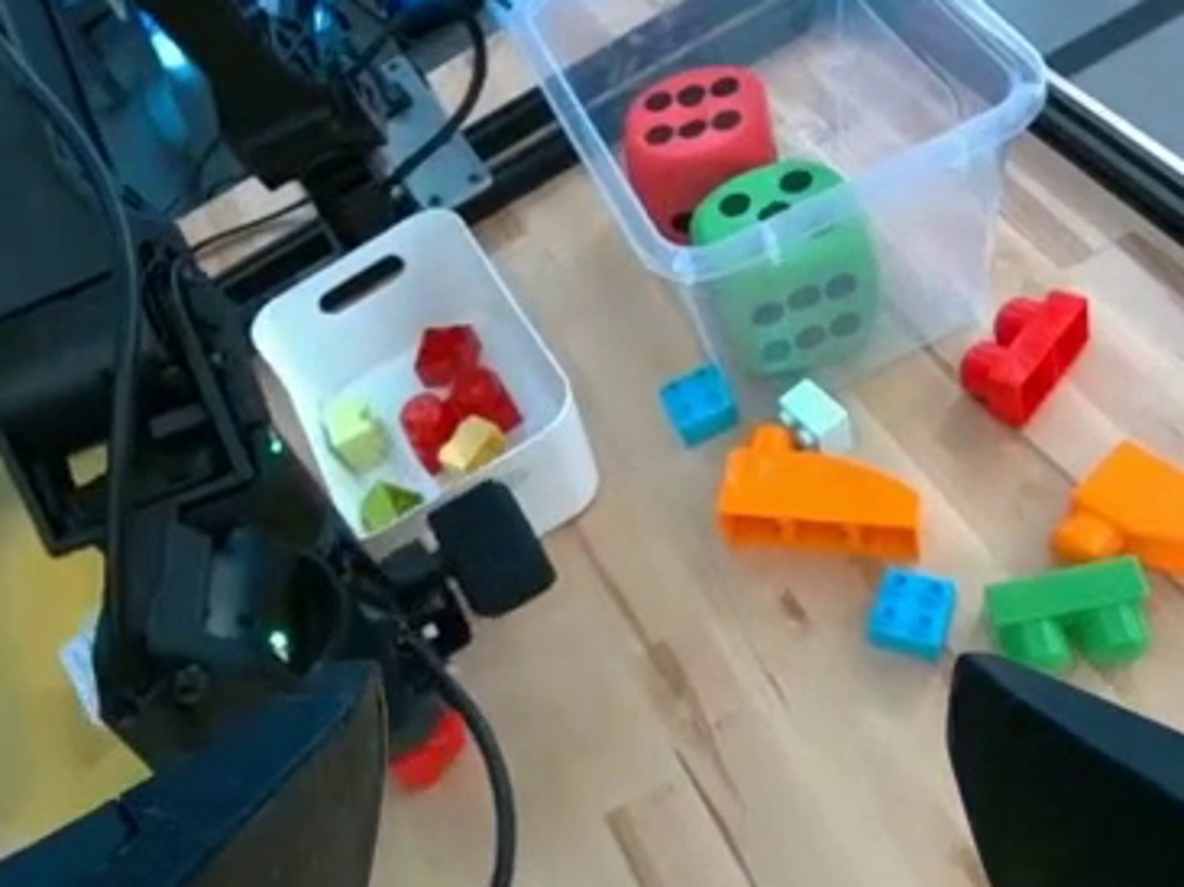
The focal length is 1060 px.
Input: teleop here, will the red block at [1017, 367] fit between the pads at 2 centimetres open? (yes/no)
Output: no
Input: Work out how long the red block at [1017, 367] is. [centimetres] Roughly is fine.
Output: 7
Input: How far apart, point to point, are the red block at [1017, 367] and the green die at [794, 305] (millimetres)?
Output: 112
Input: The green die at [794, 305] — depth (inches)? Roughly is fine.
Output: 20
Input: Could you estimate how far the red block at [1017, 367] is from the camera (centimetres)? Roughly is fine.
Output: 50
